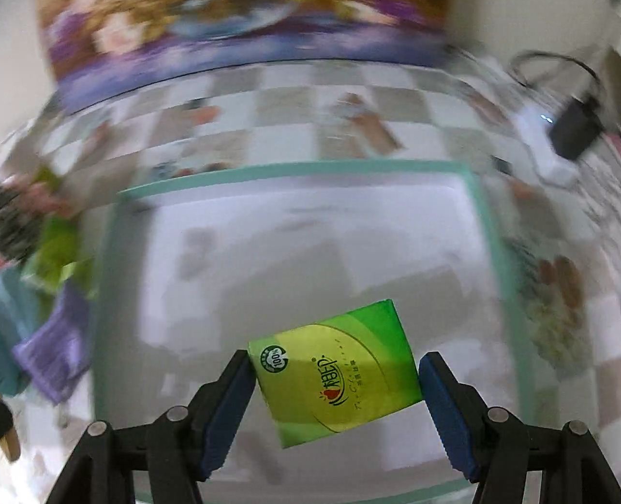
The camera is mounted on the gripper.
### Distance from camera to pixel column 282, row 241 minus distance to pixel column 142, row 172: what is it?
-4.3 cm

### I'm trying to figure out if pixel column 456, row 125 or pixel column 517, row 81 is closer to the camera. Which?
Pixel column 456, row 125

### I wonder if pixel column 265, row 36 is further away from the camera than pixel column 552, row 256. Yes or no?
Yes

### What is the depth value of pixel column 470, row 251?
21.3 cm

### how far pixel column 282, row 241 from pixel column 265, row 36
29.1 cm

